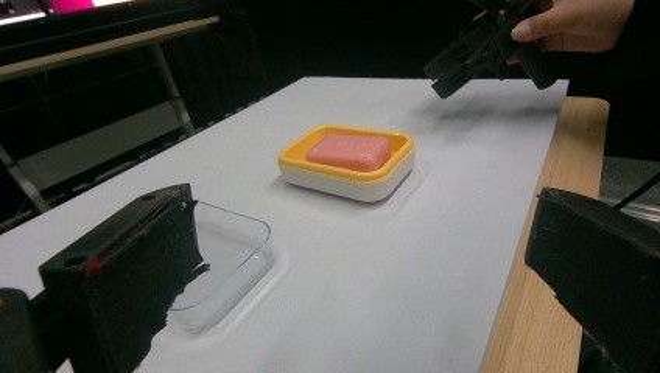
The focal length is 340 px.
Given point column 405, row 212 and point column 536, row 137, return the one closer to the camera. Point column 405, row 212
Say the depth of point column 530, row 125. Round it. 41 centimetres
Check if point column 182, row 209 is closer to camera than point column 308, row 188. Yes
Would you say point column 341, row 61 lies more than 97 centimetres from where the camera is? Yes
Quick one: depth of point column 217, row 66? Round it. 220 centimetres
